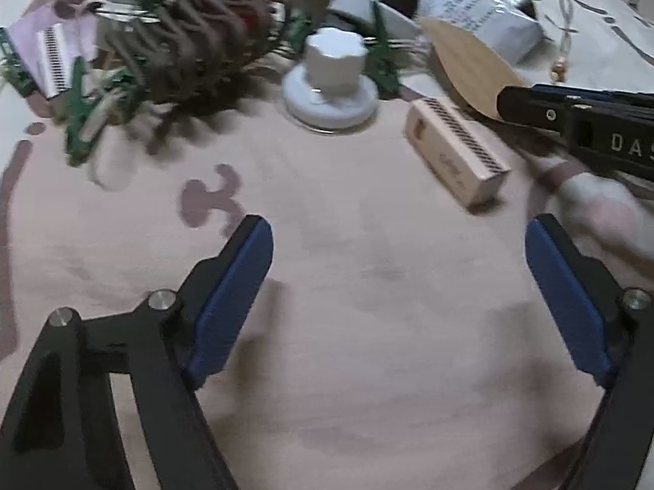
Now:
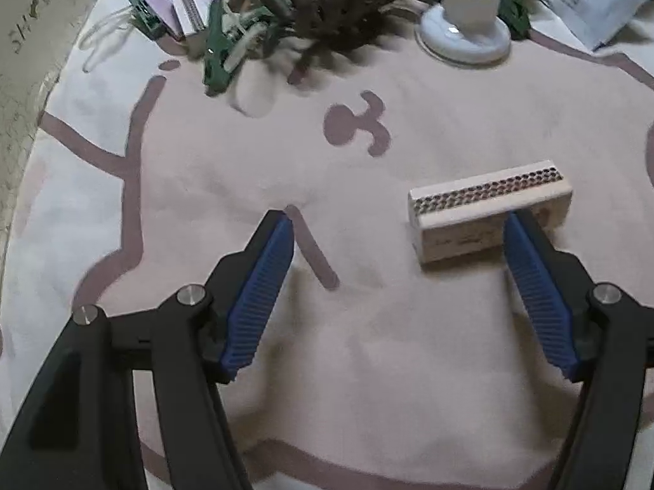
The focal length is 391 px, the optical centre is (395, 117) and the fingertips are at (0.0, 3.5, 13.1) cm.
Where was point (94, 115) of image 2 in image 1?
out of view
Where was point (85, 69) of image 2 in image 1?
out of view
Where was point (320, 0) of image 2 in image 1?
[175, 64]
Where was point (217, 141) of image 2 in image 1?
[78, 217]
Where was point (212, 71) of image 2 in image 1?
[72, 139]
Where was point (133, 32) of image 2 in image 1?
[5, 87]
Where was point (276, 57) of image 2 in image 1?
[136, 123]
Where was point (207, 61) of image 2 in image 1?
[68, 128]
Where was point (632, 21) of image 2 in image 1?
[513, 70]
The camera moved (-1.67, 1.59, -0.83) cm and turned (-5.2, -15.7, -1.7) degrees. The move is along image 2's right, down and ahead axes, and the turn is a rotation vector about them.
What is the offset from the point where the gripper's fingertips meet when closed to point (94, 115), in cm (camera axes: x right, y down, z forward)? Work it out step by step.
Match in image 1: out of view, so can't triangulate
Depth: about 16.8 cm
Right of the camera: about -16.5 cm
Down from the camera: about -0.1 cm
Offset = (right, down, depth) - fingertips = (-16.5, -0.1, 16.8) - (0.0, 3.5, 13.1) = (-16.5, -3.6, 3.7) cm
If I closed now, would that point be between the fingertips? no
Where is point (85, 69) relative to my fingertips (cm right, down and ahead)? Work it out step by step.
Match in image 1: out of view, so can't triangulate
Depth: about 18.9 cm
Right of the camera: about -19.7 cm
Down from the camera: about -3.1 cm
Offset = (right, down, depth) - fingertips = (-19.7, -3.1, 18.9) - (0.0, 3.5, 13.1) = (-19.7, -6.6, 5.8) cm
If I closed now, would that point be between the fingertips? no
